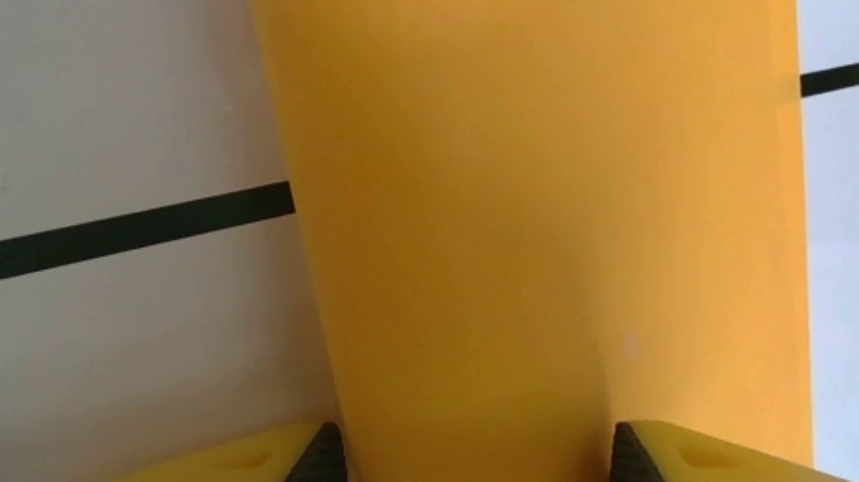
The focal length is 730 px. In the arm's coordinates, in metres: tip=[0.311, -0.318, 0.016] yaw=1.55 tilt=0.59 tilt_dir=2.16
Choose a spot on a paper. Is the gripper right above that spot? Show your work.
Paper: at (525, 109)
Going straight down, the gripper lands at: (476, 453)
Error right in the picture ≈ 0.008 m
Error up in the picture ≈ 0.043 m
Picture right, in the arm's axes = (cos(yaw), sin(yaw)) = (cos(1.55), sin(1.55)) = (0.021, 1.000)
Picture up, in the arm's axes = (-sin(yaw), cos(yaw)) = (-1.000, 0.021)
Move = error right × picture right + error up × picture up = 0.008 × (0.021, 1.000) + 0.043 × (-1.000, 0.021) = (-0.043, 0.009) m
Target = tip + move = (0.311, -0.318) + (-0.043, 0.009) = (0.268, -0.309) m
Distance to move = √((-0.043)² + 0.009²) = 0.044 m
Lined up (within 0.02 m)? 0.044 ≥ 0.02, so no
